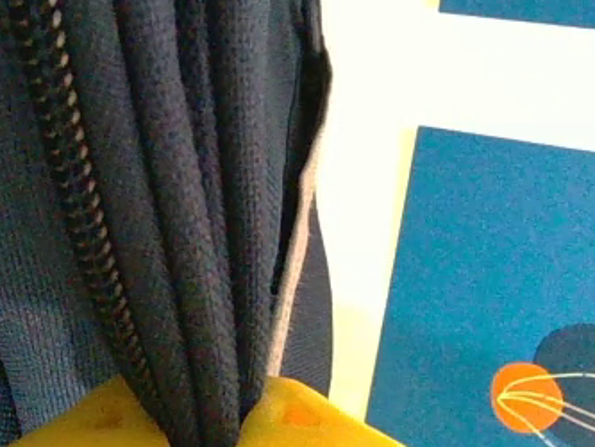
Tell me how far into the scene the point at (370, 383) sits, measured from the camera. 0.695 m.
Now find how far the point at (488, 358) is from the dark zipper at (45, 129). 0.668 m.
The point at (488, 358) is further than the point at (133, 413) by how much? 0.601 m.
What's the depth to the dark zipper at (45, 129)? 0.057 m.
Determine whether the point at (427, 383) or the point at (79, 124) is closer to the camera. The point at (79, 124).
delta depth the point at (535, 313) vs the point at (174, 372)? 0.606 m.
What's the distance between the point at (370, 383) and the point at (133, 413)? 0.632 m.
